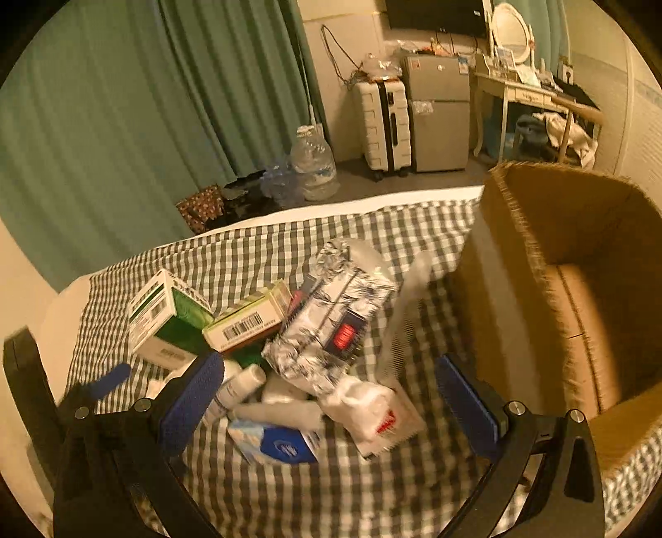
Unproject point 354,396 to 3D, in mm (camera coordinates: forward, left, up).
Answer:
(183, -17, -93)

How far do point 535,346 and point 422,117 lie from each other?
150.3cm

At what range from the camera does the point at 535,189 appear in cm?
16.6

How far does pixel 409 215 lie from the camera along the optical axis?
32.5 centimetres

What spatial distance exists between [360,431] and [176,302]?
0.709 feet

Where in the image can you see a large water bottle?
(315, 166)

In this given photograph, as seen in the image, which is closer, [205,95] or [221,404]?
[221,404]

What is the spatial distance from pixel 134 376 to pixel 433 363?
400 millimetres

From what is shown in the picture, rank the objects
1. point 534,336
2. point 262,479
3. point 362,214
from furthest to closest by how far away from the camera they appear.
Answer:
point 362,214 > point 262,479 > point 534,336

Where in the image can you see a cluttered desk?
(534, 91)

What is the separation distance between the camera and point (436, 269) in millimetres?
278

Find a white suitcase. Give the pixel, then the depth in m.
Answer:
[385, 124], 1.237 m

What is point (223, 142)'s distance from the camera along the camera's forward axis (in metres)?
1.642

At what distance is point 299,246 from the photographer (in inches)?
13.42

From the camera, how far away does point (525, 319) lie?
4.23 inches

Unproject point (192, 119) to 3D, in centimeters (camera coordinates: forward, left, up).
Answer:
(138.5, 101.1, 113.9)

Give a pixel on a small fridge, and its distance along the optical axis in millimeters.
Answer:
[439, 112], 1156 millimeters

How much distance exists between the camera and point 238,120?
155.2 cm

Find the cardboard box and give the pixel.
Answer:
(579,290)

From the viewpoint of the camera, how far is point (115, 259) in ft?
2.545

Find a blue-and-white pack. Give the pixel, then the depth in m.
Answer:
[281,447], 0.175 m

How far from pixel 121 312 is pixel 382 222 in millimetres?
485

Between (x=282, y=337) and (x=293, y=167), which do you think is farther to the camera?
(x=293, y=167)
